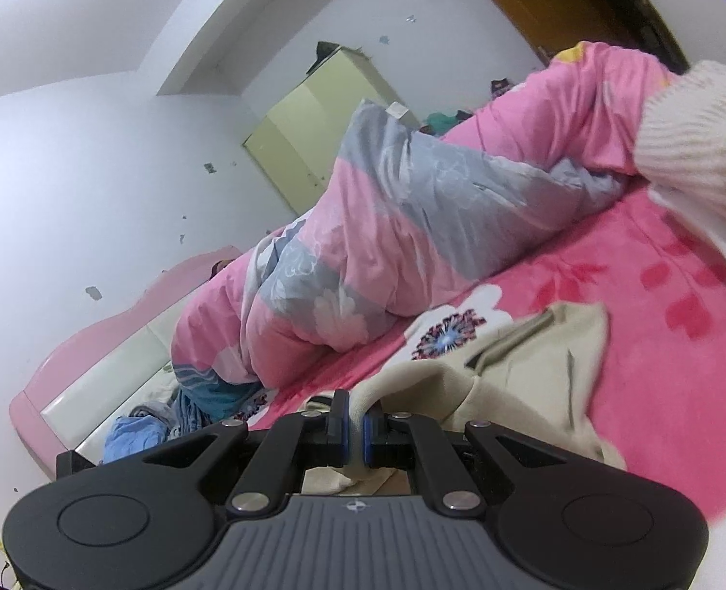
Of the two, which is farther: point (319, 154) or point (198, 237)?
point (319, 154)

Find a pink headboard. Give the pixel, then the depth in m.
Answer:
(108, 346), 1.188 m

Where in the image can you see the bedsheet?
(673, 366)

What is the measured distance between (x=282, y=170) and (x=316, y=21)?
4.142ft

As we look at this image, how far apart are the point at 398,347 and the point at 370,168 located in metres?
0.33

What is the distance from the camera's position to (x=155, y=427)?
2.691ft

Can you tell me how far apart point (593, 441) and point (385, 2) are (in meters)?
2.79

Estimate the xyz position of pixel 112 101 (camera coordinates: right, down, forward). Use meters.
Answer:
(-1.578, -1.263, 1.650)

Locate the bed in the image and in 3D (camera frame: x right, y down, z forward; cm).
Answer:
[359, 231], at (-0.5, -11.2, 63.8)

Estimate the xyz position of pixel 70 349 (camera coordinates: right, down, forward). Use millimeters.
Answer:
(-1139, 196, 1062)

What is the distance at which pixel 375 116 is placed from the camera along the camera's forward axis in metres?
0.66

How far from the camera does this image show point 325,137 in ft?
7.08

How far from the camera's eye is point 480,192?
53.9 centimetres

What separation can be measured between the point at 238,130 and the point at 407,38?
1419mm

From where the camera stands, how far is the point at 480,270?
60.2cm

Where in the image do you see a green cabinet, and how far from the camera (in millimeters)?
[310,124], 2147 millimeters

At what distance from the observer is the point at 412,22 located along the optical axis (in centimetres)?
197.2

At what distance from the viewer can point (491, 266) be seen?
0.59 meters

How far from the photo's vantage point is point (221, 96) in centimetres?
247.8

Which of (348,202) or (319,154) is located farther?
(319,154)

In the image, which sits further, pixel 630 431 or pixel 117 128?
pixel 117 128
